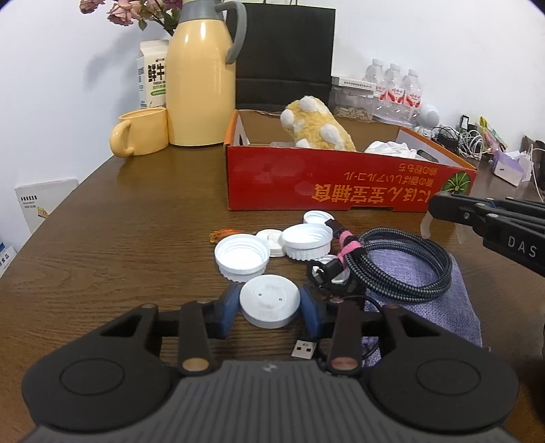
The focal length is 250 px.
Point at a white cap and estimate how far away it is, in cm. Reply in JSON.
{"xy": [270, 304], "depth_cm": 15.0}
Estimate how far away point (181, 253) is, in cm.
20.8
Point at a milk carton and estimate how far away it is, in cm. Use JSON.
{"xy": [153, 73], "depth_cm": 42.6}
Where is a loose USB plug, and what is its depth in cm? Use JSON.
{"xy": [304, 348], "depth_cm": 13.8}
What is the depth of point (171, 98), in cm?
40.5
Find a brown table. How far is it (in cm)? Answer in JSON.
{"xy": [119, 238], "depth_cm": 22.0}
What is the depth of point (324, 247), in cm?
19.6
